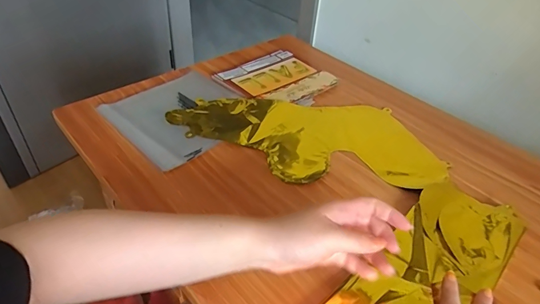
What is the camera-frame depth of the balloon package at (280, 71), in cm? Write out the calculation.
Edge pixels: (217, 73), (326, 90)
True size across the view ≈ 21.7 cm
Size in pixels = √((326 − 217)² + (90 − 73)²) = 110 px
Focal length ≈ 370 px
Distance = focal length × true size / size in pixels = 370 × 21.7 / 110 = 73.0 cm
